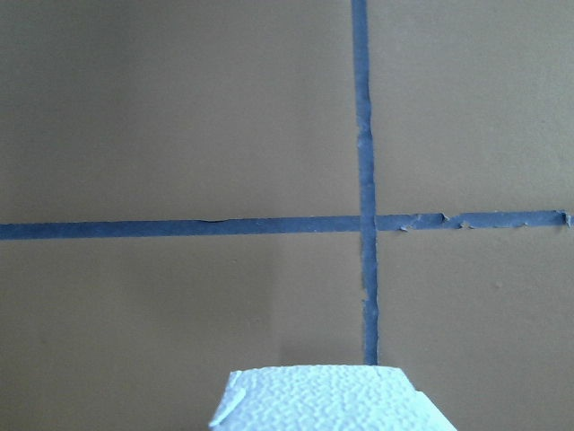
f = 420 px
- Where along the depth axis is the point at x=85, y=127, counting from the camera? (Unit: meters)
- Approx. 0.259m
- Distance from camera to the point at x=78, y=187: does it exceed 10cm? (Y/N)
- Y
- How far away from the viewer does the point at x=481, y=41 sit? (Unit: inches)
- Approx. 10.6in
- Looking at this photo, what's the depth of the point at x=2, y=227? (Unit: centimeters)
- Approx. 25.4cm
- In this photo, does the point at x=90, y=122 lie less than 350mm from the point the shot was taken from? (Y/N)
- Y
